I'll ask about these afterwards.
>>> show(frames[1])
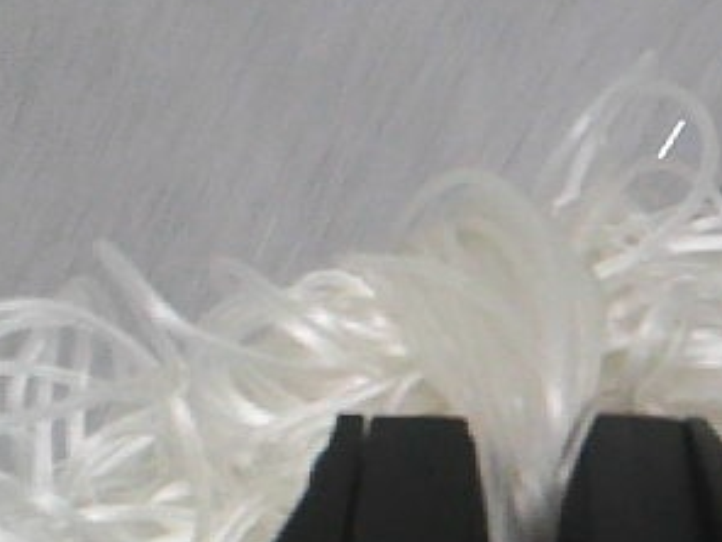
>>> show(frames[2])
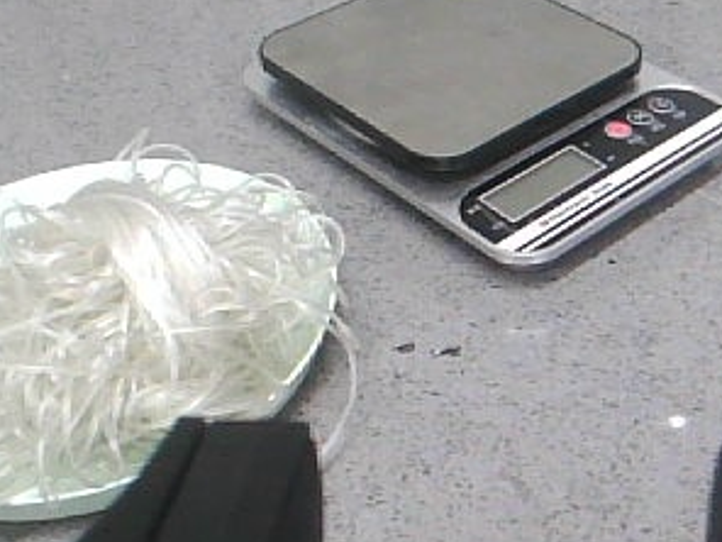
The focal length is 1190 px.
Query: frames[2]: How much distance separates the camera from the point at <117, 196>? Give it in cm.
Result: 40.6
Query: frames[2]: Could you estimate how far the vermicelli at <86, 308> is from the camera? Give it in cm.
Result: 39.1
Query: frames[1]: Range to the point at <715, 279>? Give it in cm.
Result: 15.3
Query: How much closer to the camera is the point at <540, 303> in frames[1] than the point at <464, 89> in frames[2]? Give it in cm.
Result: 38.2
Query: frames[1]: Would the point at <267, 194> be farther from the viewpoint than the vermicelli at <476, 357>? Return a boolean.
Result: true
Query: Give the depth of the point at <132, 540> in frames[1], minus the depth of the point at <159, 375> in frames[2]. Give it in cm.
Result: -18.3
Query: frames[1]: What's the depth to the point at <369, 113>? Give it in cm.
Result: 41.8
